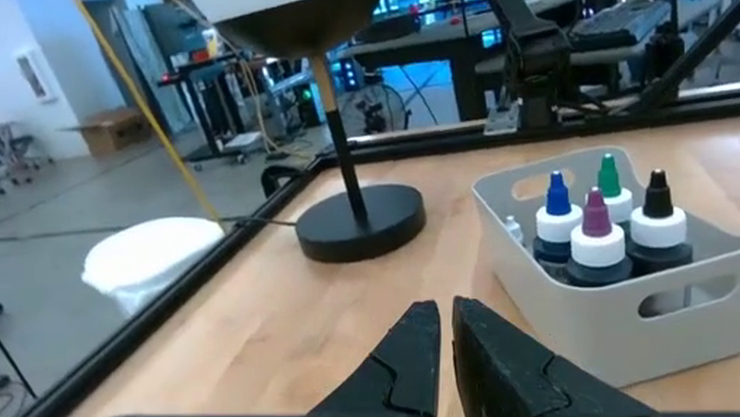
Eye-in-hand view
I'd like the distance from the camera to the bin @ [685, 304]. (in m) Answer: roughly 0.252 m
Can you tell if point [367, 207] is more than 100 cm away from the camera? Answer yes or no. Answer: no
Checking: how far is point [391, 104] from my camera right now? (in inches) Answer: roughly 135.0 in
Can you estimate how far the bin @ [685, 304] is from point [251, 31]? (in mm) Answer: roughly 387 mm
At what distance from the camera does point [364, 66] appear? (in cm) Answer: roughly 136.8 cm
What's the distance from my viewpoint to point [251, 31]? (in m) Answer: roughly 0.421 m
